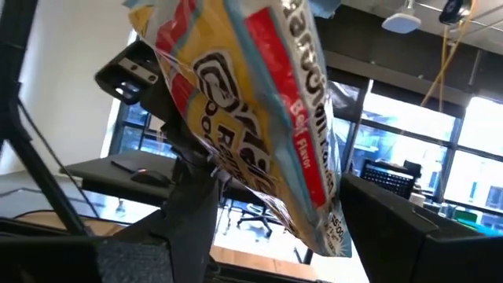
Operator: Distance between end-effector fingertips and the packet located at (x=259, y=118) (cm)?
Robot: 4.6
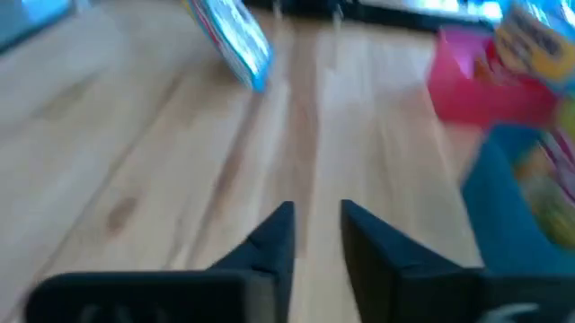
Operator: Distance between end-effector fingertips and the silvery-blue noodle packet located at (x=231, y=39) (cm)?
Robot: 29.1
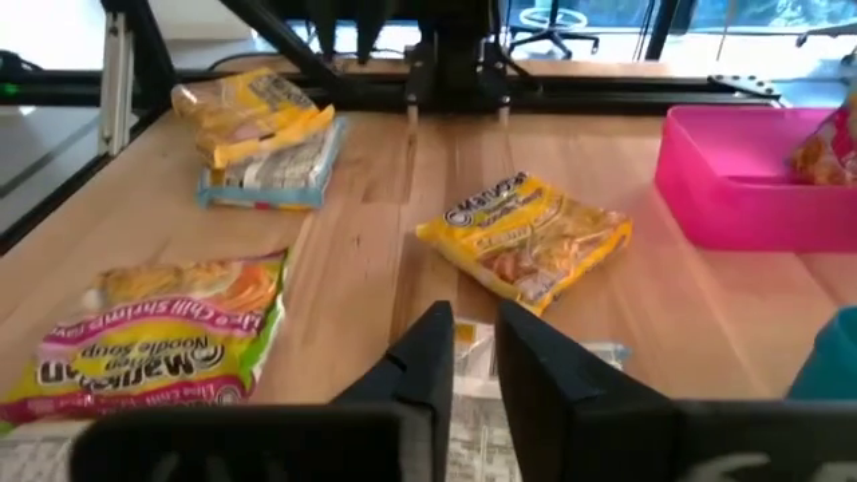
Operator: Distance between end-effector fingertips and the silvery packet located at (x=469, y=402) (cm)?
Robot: 12.7
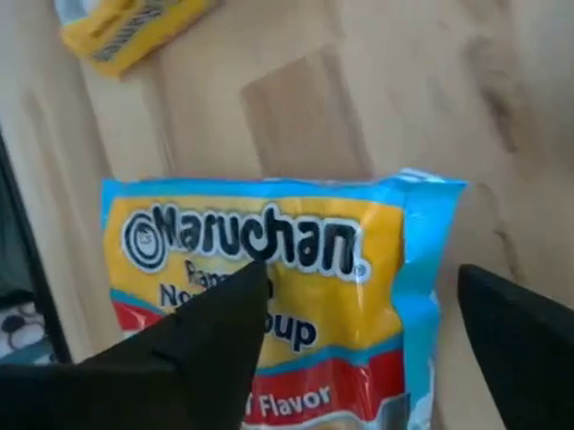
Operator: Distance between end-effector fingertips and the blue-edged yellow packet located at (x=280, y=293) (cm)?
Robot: 2.4
